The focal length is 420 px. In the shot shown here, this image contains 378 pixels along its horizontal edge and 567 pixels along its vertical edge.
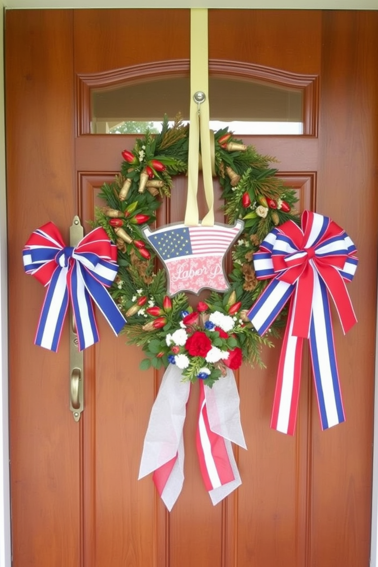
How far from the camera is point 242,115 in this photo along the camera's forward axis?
1.21 meters

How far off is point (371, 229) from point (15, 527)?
1.36 meters

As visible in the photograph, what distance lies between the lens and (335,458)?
125 centimetres

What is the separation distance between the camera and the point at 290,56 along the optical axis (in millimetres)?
1184

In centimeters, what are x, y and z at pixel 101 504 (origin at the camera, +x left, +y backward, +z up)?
(26, -125, -66)

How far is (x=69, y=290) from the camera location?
112 centimetres

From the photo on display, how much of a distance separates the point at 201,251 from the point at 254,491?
73 cm

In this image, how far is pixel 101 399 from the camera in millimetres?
1238

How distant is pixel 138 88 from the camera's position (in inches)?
47.5

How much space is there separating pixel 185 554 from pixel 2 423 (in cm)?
66

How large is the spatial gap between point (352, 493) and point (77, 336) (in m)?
0.92

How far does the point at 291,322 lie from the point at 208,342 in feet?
0.75

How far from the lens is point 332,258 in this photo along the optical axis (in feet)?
3.55

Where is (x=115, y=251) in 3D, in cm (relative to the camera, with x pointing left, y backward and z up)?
(19, -111, 8)

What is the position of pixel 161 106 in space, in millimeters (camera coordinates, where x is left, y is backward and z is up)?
(77, -1204, 504)

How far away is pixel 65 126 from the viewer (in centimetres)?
120

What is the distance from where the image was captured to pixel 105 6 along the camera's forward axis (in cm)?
116

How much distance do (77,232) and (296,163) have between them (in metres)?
0.65
